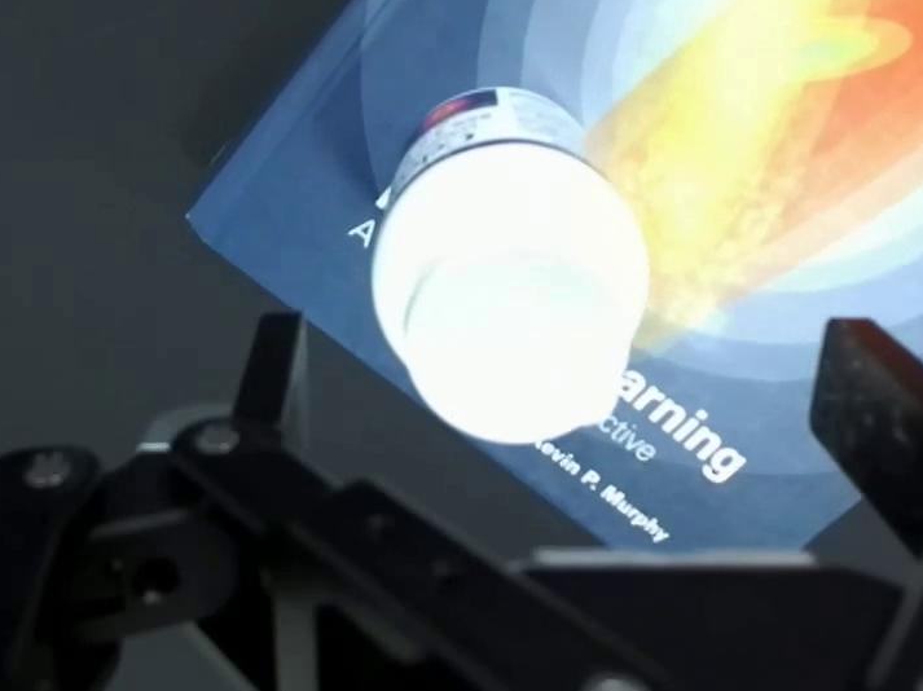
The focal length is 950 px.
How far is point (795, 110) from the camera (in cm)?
25.0
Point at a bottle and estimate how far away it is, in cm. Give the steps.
Pixel: (513, 273)
Endpoints: (379, 225), (644, 311)
Size in pixels = √((644 - 379)² + (311 - 225)²) = 279 px
True size ≈ 5.5 cm
Depth = focal length × true size / size in pixels = 950 × 5.5 / 279 = 18.7 cm
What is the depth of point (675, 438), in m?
0.284
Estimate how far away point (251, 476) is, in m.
0.107
